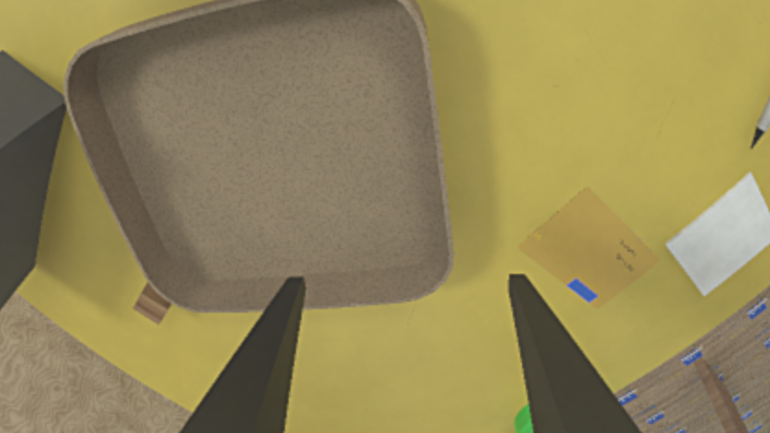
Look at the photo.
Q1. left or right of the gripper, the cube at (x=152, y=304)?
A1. Left, I think.

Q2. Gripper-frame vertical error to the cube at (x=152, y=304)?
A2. Moving 110 mm down aligns it.

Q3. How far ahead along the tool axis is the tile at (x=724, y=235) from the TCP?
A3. 102 mm forward.

